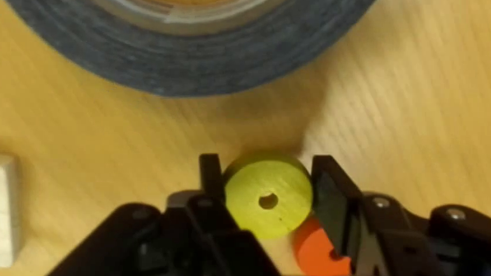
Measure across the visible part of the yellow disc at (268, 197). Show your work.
Real size ≈ 3.6 cm
Opposite edges: (265, 151), (272, 239)
Size in the image = √((272 - 265)² + (239 - 151)²) = 88 px
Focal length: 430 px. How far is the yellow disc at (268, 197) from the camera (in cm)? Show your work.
Distance from the camera = focal length × real size / size in the image = 430 × 3.6 / 88 = 17.6 cm
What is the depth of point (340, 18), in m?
0.120
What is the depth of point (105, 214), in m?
0.202
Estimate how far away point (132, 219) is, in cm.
11.4
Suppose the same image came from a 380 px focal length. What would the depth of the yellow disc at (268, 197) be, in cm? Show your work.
Distance from the camera = focal length × real size / size in the image = 380 × 3.6 / 88 = 15.5 cm
